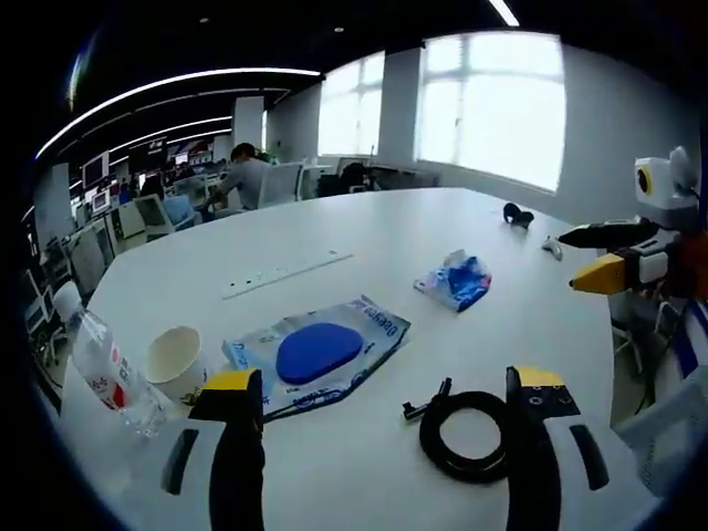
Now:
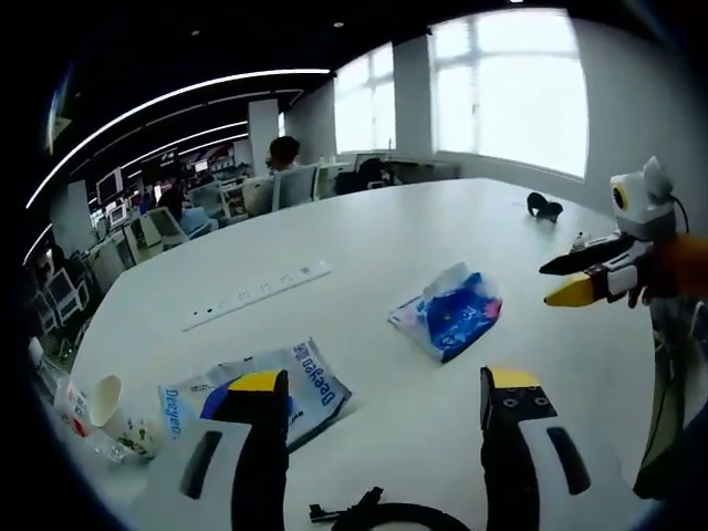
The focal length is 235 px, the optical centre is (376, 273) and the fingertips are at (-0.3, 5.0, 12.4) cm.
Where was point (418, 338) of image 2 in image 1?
[440, 296]
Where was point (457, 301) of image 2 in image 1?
[462, 274]
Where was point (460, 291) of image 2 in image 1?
[463, 268]
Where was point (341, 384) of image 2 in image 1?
[402, 319]
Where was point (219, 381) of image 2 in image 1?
[286, 332]
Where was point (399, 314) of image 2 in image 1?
[424, 280]
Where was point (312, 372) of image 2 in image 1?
[375, 315]
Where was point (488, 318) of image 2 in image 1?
[483, 286]
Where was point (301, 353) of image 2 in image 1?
[359, 305]
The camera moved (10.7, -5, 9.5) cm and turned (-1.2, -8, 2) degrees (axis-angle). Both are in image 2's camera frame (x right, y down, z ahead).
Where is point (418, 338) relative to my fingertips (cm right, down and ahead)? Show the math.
In image 1: (440, 296)
Lens distortion: small
Corrected for the turn = (440, 296) rotated by (1.2, 8, -2) degrees = (477, 289)
Disparity in x = 477 - 418 = 59 px
Pixels from centre = 477 - 376 = 101 px
Depth = (focal length * move right - pixels from centre * move ahead) / disparity = (235 * 10.7 - 101 * 9.5) / 59 = (2514.5 - 959.5) / 59 = 1555 / 59 = 26.4 cm
Right of the camera ≈ 4.9 cm
Down from the camera ≈ 7.6 cm
Offset = (right, down, depth) - fingertips = (4.9, 7.6, 26.4) - (-0.3, 5.0, 12.4) = (5.2, 2.6, 14.0) cm
Would the fingertips close on that exact spot? no
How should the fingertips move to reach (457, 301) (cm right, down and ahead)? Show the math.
In image 1: (462, 274)
Lens distortion: small
Corrected for the turn = (462, 274) rotated by (1.2, 8, -2) degrees = (501, 265)
Disparity in x = 501 - 457 = 44 px
Pixels from centre = 501 - 376 = 125 px
Depth = (focal length * move right - pixels from centre * move ahead) / disparity = (235 * 10.7 - 125 * 9.5) / 44 = (2514.5 - 1187.5) / 44 = 1327 / 44 = 30.2 cm
Right of the camera ≈ 10.9 cm
Down from the camera ≈ 3.8 cm
Offset = (right, down, depth) - fingertips = (10.9, 3.8, 30.2) - (-0.3, 5.0, 12.4) = (11.2, -1.2, 17.8) cm
Would the fingertips close on that exact spot? no
